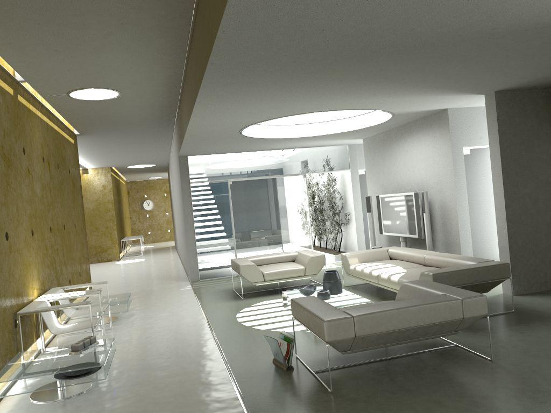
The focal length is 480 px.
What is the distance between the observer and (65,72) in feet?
18.5

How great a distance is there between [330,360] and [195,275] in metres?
6.21

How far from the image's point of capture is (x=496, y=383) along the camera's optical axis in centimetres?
363

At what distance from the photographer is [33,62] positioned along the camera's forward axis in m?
5.18

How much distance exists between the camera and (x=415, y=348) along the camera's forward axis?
4.60 meters

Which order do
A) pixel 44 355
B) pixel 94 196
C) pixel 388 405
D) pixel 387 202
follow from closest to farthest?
pixel 388 405
pixel 44 355
pixel 387 202
pixel 94 196

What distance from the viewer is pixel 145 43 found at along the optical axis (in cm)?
494

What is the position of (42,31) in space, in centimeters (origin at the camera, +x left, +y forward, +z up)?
(215, 439, 161)

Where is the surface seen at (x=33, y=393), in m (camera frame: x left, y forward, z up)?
(2.21, 4.35, -1.71)

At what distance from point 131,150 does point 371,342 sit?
34.9 feet

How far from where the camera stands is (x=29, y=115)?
625cm

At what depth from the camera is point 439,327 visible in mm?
4017

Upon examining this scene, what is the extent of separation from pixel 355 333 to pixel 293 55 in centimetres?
228

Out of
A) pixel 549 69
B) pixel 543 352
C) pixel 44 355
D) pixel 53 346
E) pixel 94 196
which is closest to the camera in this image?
pixel 543 352

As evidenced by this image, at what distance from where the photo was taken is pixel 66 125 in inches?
351

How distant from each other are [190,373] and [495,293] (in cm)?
432

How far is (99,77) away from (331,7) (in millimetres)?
3993

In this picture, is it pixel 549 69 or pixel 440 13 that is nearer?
pixel 440 13

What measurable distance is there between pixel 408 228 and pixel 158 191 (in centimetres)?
1852

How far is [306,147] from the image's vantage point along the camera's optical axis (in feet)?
35.5

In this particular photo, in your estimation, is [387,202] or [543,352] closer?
[543,352]

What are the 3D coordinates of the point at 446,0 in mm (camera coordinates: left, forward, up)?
(-1082, 3012, 1302)
